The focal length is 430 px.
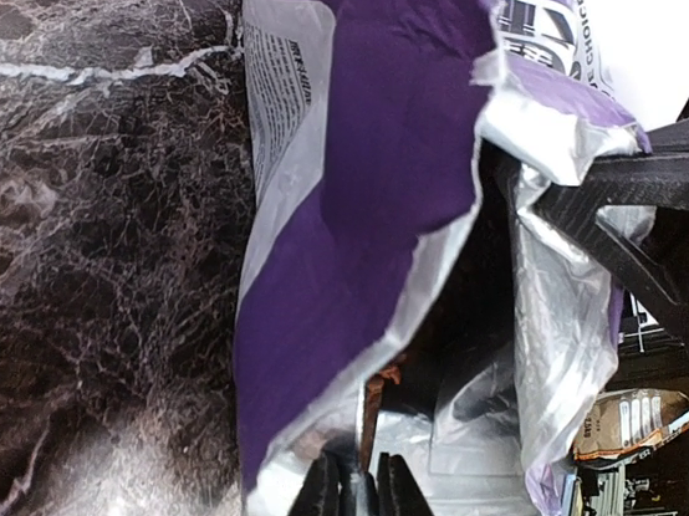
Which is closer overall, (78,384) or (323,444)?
(323,444)

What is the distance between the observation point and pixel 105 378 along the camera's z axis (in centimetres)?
12.0

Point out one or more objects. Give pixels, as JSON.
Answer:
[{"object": "spoon", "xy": [371, 425]}]

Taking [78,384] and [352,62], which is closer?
[352,62]

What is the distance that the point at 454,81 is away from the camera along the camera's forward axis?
0.218 feet

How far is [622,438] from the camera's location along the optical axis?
0.606 meters

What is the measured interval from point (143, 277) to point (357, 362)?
0.319 ft

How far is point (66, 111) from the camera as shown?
0.401 ft

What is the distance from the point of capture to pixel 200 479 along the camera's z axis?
13.8cm

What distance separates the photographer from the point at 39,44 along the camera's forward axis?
4.44 inches

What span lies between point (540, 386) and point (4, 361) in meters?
0.162

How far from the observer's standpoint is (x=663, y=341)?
2.013 ft

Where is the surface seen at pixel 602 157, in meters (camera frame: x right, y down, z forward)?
(0.066, -0.025, 0.093)

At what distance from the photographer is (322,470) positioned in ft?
0.254

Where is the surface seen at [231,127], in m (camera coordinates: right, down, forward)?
(-0.052, -0.060, 0.187)

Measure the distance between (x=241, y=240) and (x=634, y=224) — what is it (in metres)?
0.150

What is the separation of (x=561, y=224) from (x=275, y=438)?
90mm

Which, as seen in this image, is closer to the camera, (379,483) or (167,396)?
(379,483)
